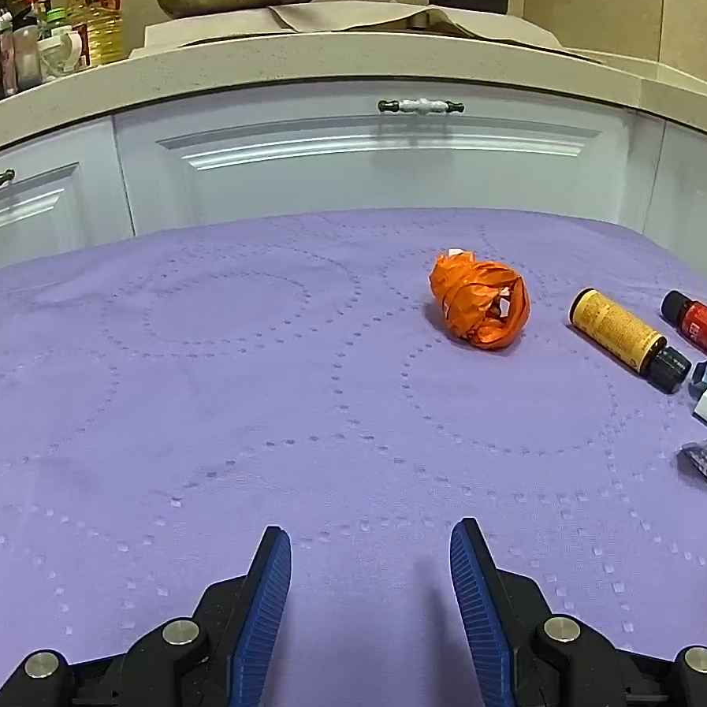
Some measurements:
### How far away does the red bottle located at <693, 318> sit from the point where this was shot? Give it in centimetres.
24

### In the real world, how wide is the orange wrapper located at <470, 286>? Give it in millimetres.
53

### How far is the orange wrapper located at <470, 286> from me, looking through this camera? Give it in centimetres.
23

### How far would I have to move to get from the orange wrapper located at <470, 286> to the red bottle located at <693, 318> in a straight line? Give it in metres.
0.15

